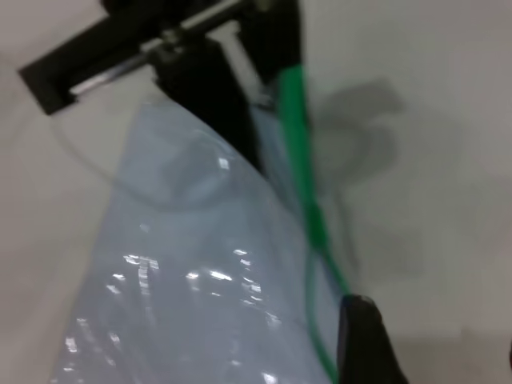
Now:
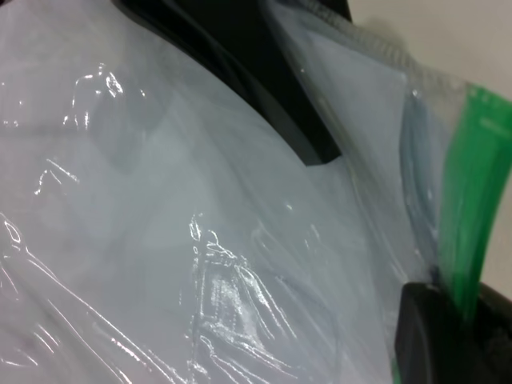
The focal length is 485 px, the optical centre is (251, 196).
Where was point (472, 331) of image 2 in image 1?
on the gripper
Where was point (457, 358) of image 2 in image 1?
on the gripper
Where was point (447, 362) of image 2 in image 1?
on the gripper
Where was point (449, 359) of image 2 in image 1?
on the gripper
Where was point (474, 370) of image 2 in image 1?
on the gripper
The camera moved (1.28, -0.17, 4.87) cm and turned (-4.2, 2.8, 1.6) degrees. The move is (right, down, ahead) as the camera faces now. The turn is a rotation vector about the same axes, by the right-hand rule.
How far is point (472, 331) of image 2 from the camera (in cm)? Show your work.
Same point in image 1: it moves with the camera, so can't triangulate
Estimated depth ≈ 10.5 cm
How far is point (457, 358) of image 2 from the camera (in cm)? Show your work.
Same point in image 1: it moves with the camera, so can't triangulate
Estimated depth ≈ 9.6 cm
